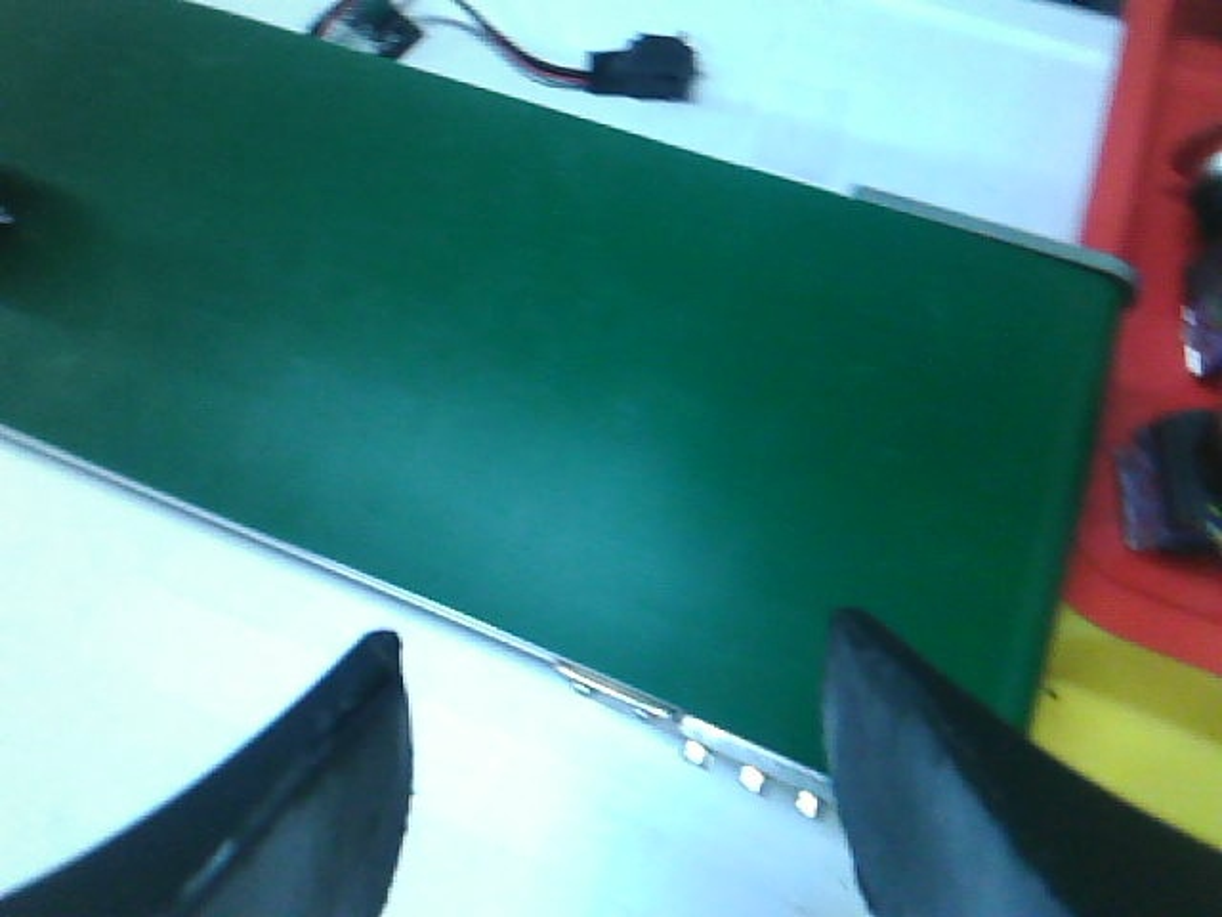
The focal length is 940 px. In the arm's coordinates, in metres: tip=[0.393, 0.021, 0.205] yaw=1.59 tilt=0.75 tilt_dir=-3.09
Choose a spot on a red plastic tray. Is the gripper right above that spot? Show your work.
Red plastic tray: pixel (1159, 602)
Where the gripper would land: (652, 775)
Gap right in the picture ≈ 0.144 m
Gap up in the picture ≈ 0.041 m
Picture right, in the arm's axes = (cos(yaw), sin(yaw)) = (cos(1.59), sin(1.59)) = (-0.019, 1.000)
Picture up, in the arm's axes = (-sin(yaw), cos(yaw)) = (-1.000, -0.019)
Move = gap right × picture right + gap up × picture up = 0.144 × (-0.019, 1.000) + 0.041 × (-1.000, -0.019) = (-0.044, 0.143) m
New position = tip + move = (0.393, 0.021) + (-0.044, 0.143) = (0.349, 0.164) m
Length of the move = √((-0.044)² + 0.143²) = 0.150 m
Lined up (within 0.02 m)? 0.150 ≥ 0.02, so no
